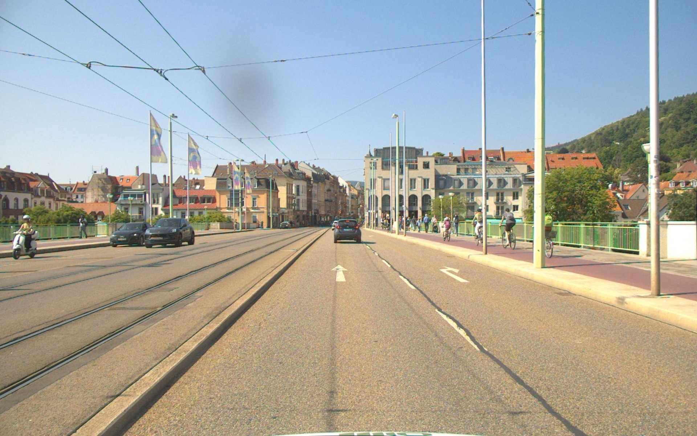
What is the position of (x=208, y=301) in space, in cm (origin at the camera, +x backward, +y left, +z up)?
(-1001, 248, -142)

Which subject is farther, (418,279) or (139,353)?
(418,279)

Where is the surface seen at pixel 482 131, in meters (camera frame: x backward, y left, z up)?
(-22.15, -4.86, 2.99)

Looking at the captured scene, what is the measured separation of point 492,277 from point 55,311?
34.7 feet

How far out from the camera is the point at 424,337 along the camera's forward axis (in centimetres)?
758

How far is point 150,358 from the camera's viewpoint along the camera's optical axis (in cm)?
592

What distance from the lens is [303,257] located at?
22.2 meters

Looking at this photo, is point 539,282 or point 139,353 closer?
point 139,353

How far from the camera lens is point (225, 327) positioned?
25.9 feet

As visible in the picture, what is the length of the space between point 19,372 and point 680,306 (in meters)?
8.86

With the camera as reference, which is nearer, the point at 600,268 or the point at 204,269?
the point at 600,268

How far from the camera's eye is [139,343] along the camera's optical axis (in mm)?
6794

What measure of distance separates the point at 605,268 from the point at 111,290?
1174 cm

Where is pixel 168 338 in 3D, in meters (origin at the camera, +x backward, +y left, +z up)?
(-6.97, 2.20, -1.41)

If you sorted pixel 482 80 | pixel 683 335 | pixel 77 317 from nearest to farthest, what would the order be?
pixel 683 335 < pixel 77 317 < pixel 482 80

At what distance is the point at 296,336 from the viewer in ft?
25.1

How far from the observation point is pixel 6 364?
584 centimetres

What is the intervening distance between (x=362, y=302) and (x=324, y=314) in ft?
4.80

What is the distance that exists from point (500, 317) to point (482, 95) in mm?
14418

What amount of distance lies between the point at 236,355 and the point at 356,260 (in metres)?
14.8

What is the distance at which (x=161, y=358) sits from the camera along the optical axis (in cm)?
603

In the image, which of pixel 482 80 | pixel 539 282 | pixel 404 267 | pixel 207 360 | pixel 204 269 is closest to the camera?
pixel 207 360

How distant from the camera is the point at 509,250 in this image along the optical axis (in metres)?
23.1
